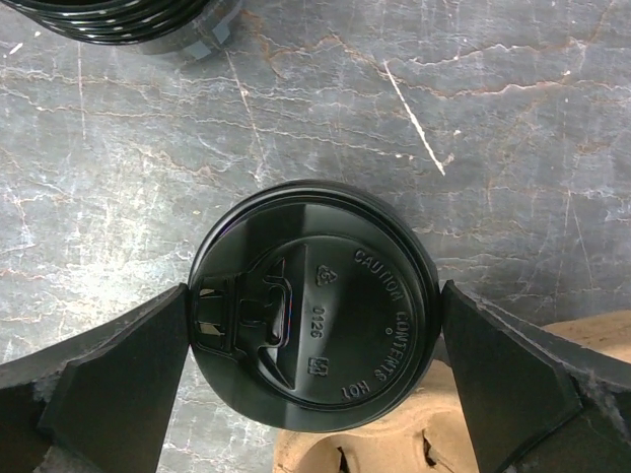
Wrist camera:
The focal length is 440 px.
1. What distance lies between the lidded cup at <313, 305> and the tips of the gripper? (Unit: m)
0.005 m
